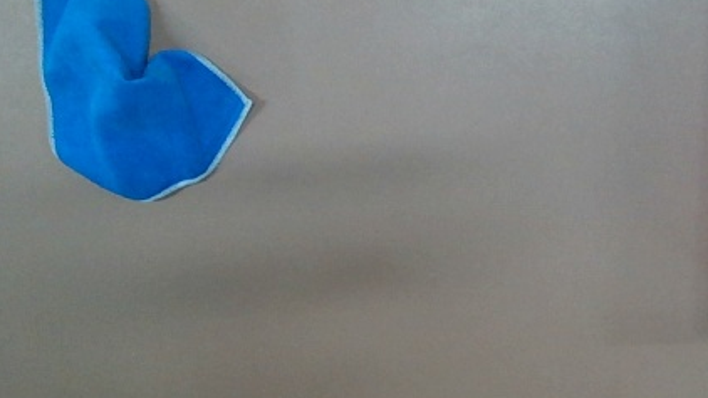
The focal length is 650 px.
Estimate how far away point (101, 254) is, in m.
0.65
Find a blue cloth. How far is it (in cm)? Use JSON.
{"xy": [143, 125], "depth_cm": 58.0}
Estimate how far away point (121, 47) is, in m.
0.57
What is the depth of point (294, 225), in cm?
63.8
